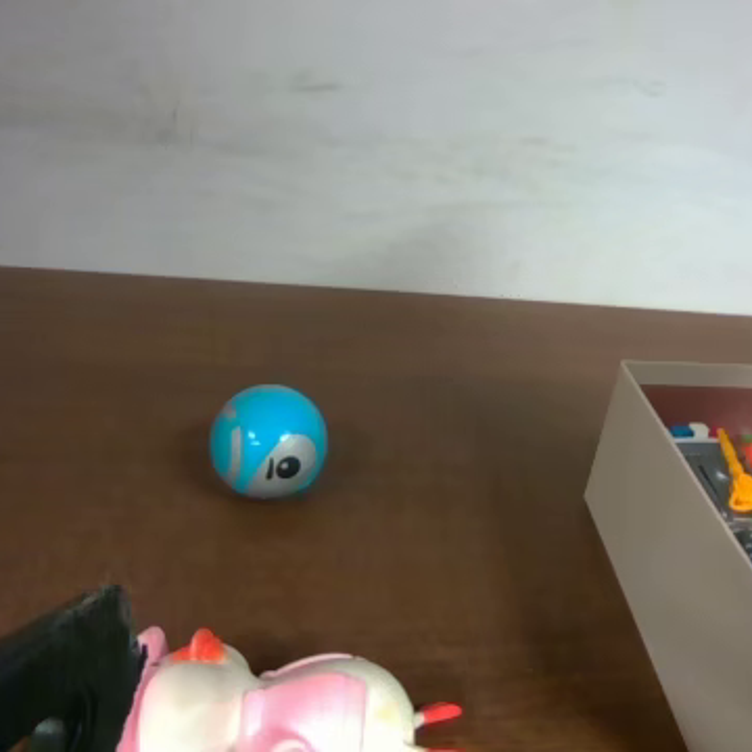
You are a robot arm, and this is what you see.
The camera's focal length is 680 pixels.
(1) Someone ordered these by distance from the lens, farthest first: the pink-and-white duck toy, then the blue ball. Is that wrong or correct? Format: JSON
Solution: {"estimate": "wrong"}
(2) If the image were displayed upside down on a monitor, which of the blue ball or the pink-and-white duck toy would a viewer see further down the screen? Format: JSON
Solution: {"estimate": "the blue ball"}
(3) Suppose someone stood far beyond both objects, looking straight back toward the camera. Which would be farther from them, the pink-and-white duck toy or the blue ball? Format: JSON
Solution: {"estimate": "the pink-and-white duck toy"}
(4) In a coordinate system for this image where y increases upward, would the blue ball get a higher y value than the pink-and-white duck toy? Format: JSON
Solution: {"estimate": "yes"}
